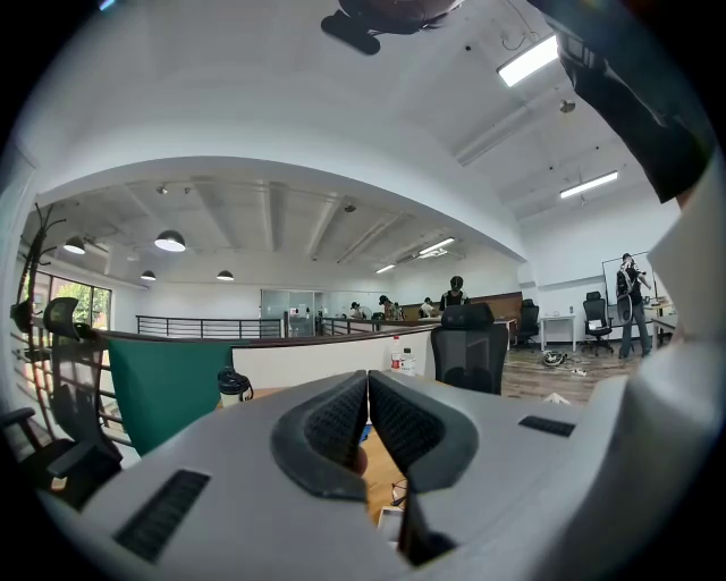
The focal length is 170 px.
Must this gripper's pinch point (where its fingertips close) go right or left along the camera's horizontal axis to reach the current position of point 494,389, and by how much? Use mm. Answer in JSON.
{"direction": "right", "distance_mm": 764}

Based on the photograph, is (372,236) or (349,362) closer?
(349,362)

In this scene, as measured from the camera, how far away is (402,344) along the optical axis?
1.095 meters

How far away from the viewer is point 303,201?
138.17 inches

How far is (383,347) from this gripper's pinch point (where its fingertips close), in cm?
98.9

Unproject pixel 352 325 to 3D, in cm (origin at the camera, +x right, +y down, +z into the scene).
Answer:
(-26.3, 86.0, 401.3)

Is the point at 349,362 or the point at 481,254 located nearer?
the point at 349,362

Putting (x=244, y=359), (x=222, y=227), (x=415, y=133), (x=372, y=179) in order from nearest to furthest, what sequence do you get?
(x=244, y=359) → (x=372, y=179) → (x=415, y=133) → (x=222, y=227)

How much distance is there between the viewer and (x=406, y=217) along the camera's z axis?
3.957m

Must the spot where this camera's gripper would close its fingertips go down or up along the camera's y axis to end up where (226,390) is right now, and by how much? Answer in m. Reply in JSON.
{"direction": "down", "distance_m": 0.217}

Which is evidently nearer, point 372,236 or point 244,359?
point 244,359

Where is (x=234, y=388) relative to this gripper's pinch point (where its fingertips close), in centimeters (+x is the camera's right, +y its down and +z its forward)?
(-35.0, 21.1, 24.3)

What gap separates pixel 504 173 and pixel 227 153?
3.917 m

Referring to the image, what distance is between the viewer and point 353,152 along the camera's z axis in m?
1.199

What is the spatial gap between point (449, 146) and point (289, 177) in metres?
2.466

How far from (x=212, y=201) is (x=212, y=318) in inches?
151.93

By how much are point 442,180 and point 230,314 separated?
6612 millimetres

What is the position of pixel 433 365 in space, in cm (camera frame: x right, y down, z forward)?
(55.7, 60.9, 123.1)

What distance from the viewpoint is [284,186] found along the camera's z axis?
106.61 inches

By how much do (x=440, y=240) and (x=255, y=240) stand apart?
5635 mm

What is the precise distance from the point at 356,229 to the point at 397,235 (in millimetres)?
1212

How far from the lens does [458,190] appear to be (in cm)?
191.4

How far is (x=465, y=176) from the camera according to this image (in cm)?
210.5

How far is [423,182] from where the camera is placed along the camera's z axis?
1.557m

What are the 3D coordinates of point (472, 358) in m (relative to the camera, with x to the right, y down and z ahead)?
(0.716, 0.454, 0.970)

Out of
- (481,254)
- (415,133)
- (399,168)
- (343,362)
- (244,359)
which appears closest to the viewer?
(244,359)

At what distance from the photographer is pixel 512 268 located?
3716mm
